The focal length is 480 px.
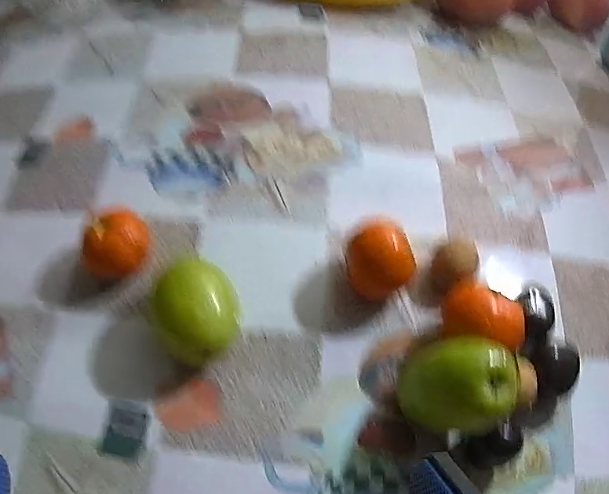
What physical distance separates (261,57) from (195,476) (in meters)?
0.283

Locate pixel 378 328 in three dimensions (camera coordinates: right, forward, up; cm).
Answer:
(3.6, 22.8, -3.8)

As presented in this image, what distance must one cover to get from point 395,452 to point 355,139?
0.604 feet

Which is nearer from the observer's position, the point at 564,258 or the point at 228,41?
the point at 564,258

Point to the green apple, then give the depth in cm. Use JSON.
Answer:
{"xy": [456, 387], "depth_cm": 16.9}

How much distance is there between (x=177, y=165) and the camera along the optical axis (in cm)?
27.8

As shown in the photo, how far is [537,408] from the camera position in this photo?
0.685 feet

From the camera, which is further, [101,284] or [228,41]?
[228,41]

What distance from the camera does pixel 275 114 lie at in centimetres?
30.4

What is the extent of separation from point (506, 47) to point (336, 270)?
0.281 metres

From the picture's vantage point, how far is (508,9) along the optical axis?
1.213 ft

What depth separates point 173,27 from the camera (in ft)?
1.186

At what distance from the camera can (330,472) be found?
0.188m

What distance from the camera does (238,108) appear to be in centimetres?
30.6

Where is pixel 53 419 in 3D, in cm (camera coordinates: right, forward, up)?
(-11.4, 19.0, -7.9)

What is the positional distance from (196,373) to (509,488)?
157mm

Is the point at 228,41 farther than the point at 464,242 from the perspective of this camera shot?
Yes

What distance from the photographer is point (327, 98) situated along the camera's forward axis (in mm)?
315
